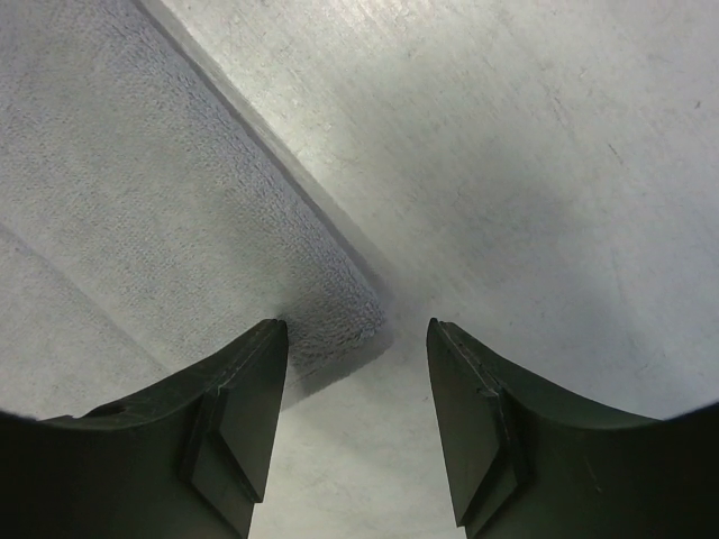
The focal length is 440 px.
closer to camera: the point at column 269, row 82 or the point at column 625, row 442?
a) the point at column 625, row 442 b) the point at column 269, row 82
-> a) the point at column 625, row 442
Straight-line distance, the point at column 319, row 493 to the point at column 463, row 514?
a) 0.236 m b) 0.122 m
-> b) 0.122 m
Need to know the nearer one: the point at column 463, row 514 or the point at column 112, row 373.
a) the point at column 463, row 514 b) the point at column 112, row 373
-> a) the point at column 463, row 514
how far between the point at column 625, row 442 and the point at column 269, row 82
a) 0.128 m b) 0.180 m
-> a) 0.128 m
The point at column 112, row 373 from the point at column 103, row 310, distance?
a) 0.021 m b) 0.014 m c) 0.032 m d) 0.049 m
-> c) 0.032 m
